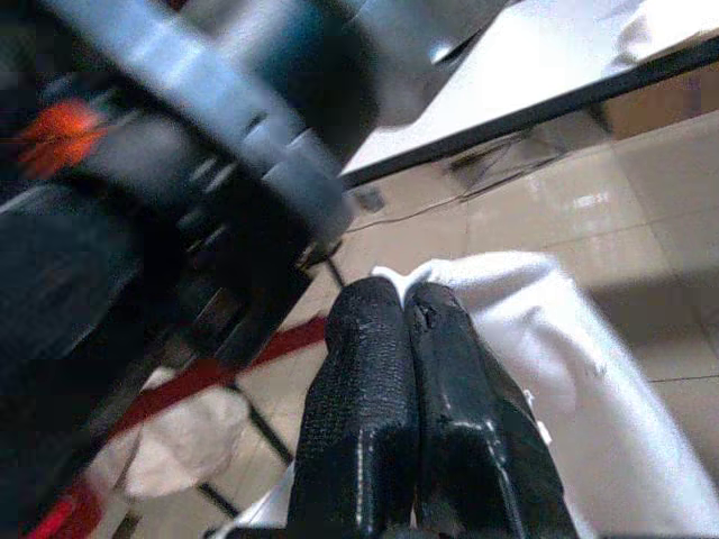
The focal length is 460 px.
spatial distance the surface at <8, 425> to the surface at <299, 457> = 69 mm
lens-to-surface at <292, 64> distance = 94 mm
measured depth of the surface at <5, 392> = 89 mm
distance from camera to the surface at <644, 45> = 401 mm
